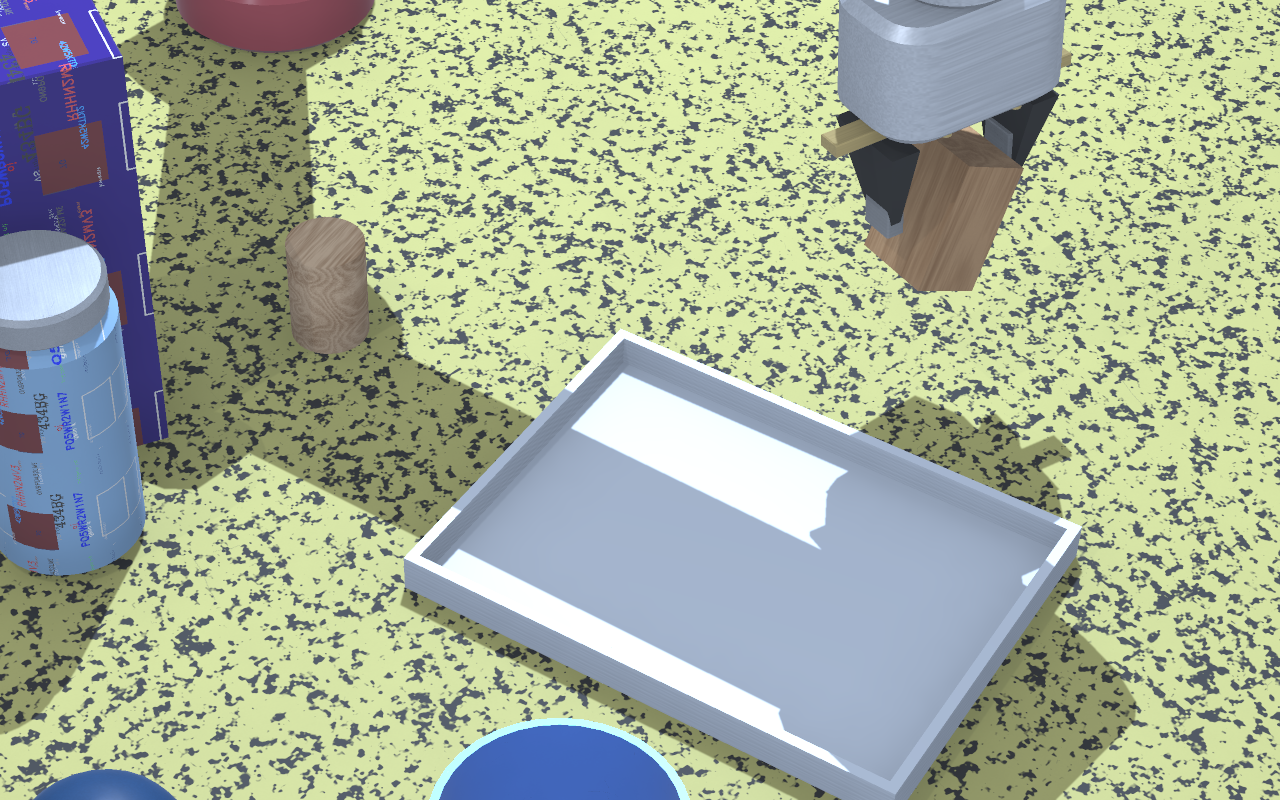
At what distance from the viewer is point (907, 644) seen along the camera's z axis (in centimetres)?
107.2

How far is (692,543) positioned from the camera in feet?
3.636

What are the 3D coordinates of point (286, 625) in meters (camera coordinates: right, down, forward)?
(-0.138, 0.088, 1.073)

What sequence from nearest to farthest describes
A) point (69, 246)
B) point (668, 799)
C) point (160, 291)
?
point (668, 799) < point (69, 246) < point (160, 291)

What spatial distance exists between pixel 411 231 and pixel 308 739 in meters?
0.301

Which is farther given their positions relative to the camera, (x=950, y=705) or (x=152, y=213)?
(x=152, y=213)

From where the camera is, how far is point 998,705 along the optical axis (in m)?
1.054

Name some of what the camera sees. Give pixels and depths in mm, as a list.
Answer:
- cylinder [327,285]: 1163 mm
- jar [64,410]: 1023 mm

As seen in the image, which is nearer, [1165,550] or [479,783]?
[479,783]

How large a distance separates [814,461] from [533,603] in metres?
0.142

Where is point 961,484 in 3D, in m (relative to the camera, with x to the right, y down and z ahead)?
(0.131, 0.034, 1.119)

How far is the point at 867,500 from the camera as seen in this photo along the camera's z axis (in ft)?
3.705

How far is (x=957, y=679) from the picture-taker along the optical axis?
1.059 metres

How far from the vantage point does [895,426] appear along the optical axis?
3.827 ft

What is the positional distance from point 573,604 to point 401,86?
353mm

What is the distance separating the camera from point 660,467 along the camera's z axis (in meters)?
1.140

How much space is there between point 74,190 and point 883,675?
361 mm

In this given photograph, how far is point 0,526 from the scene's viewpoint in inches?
42.36
